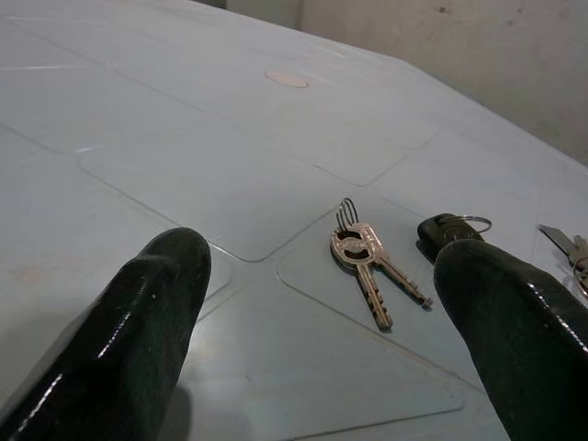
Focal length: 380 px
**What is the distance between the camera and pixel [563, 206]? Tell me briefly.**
The distance between the lens and pixel [563, 206] is 35.4 centimetres.

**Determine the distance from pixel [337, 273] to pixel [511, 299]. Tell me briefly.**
The 3D distance between pixel [337, 273] and pixel [511, 299] comes to 10.7 centimetres.

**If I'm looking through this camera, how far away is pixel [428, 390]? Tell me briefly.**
Pixel [428, 390] appears at a camera distance of 13.9 centimetres.

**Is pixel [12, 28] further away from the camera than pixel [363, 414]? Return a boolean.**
true

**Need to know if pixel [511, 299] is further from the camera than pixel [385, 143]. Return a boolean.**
false

